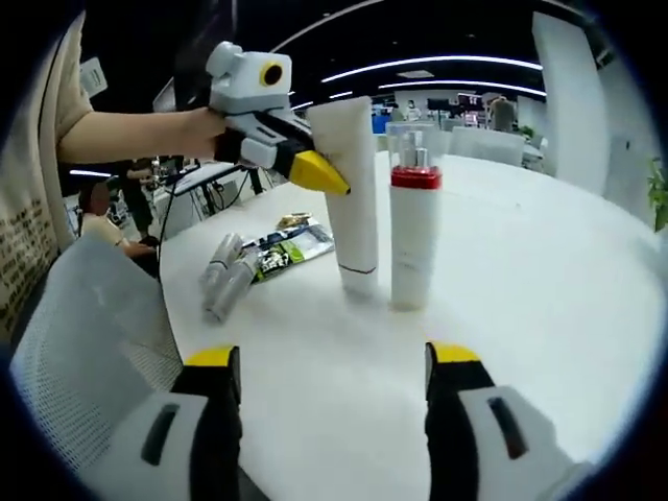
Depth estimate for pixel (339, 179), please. 6.4 inches.
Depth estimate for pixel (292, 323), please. 8.2 inches.
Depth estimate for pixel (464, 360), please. 2.9 inches.
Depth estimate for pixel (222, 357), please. 3.4 inches.
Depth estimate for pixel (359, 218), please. 7.1 inches.
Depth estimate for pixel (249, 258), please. 10.9 inches.
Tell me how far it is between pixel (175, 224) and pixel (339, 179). 76.0 inches.
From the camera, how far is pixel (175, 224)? 60.3 inches.
